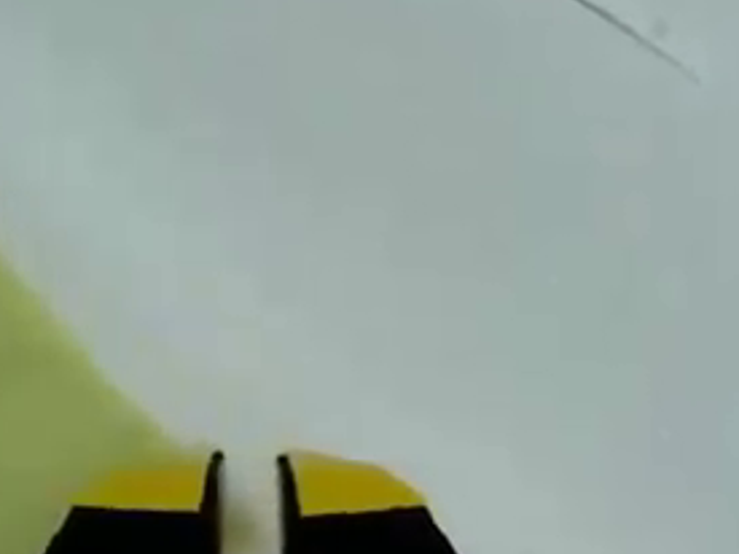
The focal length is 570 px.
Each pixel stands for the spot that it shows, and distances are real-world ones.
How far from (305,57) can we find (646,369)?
0.601 feet

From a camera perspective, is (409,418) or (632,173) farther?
(632,173)

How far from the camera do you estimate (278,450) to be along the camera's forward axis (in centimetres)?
14.5

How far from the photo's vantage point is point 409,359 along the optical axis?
16.9 cm

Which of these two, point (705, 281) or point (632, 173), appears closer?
point (705, 281)

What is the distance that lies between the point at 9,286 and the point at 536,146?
20.5 centimetres

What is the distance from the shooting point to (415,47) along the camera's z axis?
0.809ft

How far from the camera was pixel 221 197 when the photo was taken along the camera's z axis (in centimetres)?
18.1

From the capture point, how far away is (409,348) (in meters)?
0.170

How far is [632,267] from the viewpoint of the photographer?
0.689 ft

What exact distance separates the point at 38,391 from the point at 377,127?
151 millimetres

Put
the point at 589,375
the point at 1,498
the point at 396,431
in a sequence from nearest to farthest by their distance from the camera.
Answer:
the point at 1,498
the point at 396,431
the point at 589,375

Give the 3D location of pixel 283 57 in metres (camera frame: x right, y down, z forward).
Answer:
(-0.034, -0.091, 0.223)

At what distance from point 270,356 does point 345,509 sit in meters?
0.073

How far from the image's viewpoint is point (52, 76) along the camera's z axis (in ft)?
0.622

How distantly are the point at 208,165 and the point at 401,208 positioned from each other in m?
0.068

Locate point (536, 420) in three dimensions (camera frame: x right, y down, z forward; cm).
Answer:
(5.2, 4.5, 16.8)

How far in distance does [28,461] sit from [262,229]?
9.9 centimetres

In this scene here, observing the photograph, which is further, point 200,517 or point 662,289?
point 662,289

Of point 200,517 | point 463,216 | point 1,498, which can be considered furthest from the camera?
point 463,216

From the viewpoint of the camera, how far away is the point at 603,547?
0.152 meters

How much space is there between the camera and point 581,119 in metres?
0.250

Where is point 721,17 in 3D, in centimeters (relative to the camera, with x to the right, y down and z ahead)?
(31.9, -20.3, 38.8)
